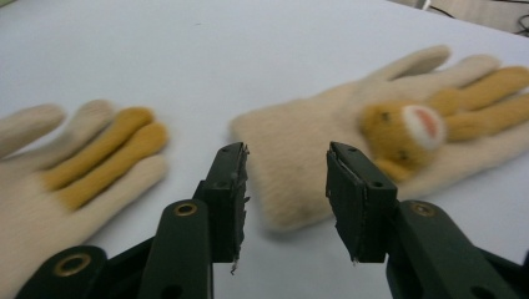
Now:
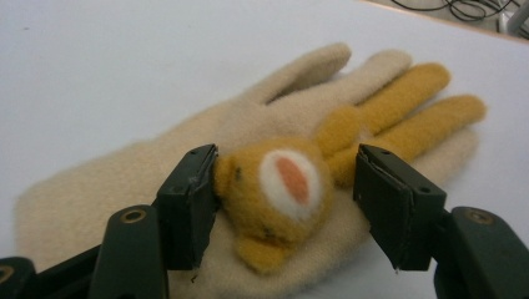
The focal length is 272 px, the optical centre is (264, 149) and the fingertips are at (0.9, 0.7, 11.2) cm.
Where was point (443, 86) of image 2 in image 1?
[527, 84]
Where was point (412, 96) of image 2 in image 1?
[500, 88]
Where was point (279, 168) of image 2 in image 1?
[419, 114]
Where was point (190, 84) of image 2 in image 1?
[319, 68]
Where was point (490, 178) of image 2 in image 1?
out of view
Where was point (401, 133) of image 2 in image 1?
[491, 112]
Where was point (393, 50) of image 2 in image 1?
[484, 55]
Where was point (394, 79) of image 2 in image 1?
[486, 75]
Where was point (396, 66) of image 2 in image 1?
[487, 66]
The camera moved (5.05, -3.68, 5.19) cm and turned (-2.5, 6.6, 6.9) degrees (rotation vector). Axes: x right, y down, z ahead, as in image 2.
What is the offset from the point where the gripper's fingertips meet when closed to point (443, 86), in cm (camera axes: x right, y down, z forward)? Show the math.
In image 1: (527, 84)
Lens distortion: small
Without the rotation = (527, 84) rotated by (2.5, -6.6, -6.9) degrees = (466, 51)
Parallax in y = 51 − 86 = -35 px
Pixels from centre = 51 − 149 = -98 px
Depth = (focal length × move down − pixels from centre × move ahead) ÷ parallax = (272 × (-3.68) − (-98) × 5.19) ÷ (-35) = (-1000.96 − (-508.62)) ÷ (-35) = -492.34 ÷ (-35) = 14.1 cm
Right of the camera = (x − centre x) × depth ÷ focal length = (443 − 264) × 14.1 ÷ 272 = 9.3 cm
Down from the camera = (y − centre y) × depth ÷ focal length = (86 − 149) × 14.1 ÷ 272 = -3.3 cm
From the fingertips = (right, down, depth) − fingertips = (9.3, -3.3, 14.1) − (0.9, 0.7, 11.2) = (8.4, -4.0, 2.9) cm
Between the fingers? no
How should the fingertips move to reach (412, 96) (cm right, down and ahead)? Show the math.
In image 1: (500, 88)
Lens distortion: small
Without the rotation = (500, 88) rotated by (2.5, -6.6, -6.9) degrees = (444, 57)
Parallax in y = 57 − 96 = -39 px
Pixels from centre = 57 − 149 = -92 px
Depth = (focal length × move down − pixels from centre × move ahead) ÷ parallax = (272 × (-3.68) − (-92) × 5.19) ÷ (-39) = (-1000.96 − (-477.48)) ÷ (-39) = -523.48 ÷ (-39) = 13.4 cm
Right of the camera = (x − centre x) × depth ÷ focal length = (412 − 264) × 13.4 ÷ 272 = 7.3 cm
Down from the camera = (y − centre y) × depth ÷ focal length = (96 − 149) × 13.4 ÷ 272 = -2.6 cm
From the fingertips = (right, down, depth) − fingertips = (7.3, -2.6, 13.4) − (0.9, 0.7, 11.2) = (6.4, -3.3, 2.2) cm
Between the fingers? no
